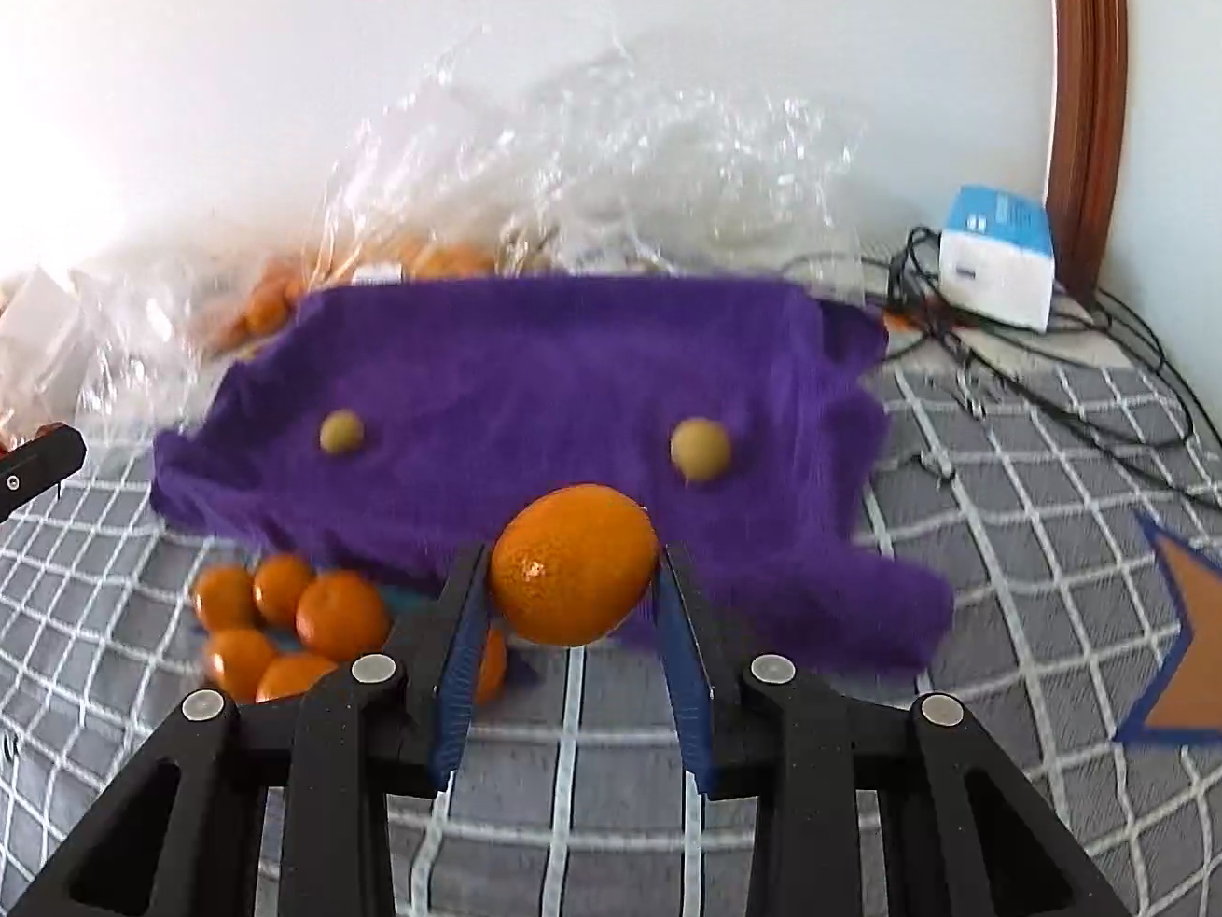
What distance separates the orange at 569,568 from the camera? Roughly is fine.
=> Roughly 102 millimetres.
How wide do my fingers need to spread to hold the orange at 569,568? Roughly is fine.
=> Around 35 millimetres across.
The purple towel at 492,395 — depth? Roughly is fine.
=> I'd estimate 322 millimetres.
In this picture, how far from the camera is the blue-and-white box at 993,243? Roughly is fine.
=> 295 millimetres.
